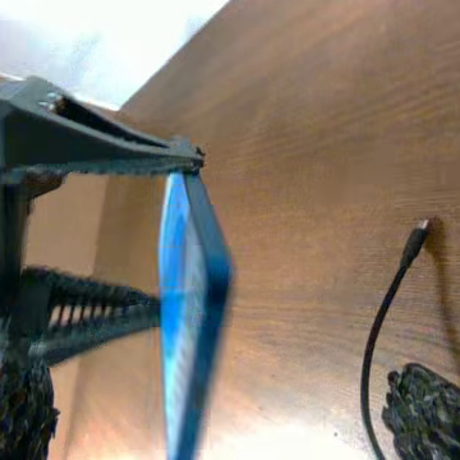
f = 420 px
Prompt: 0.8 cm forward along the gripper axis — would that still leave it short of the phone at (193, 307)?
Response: Yes.

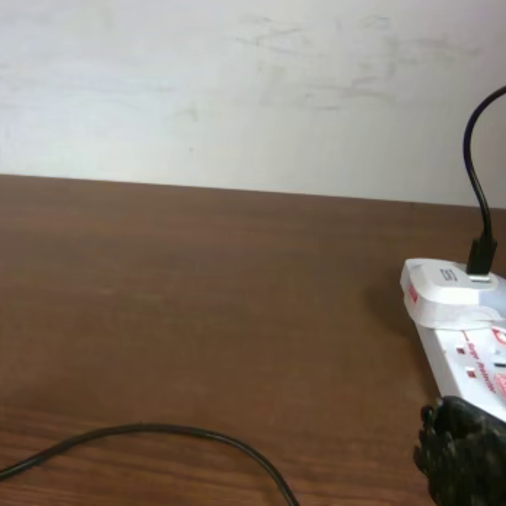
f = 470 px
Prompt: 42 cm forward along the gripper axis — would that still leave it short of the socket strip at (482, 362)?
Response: No.

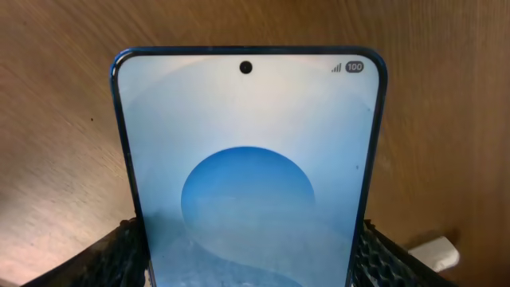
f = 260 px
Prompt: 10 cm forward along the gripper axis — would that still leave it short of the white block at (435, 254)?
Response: Yes.

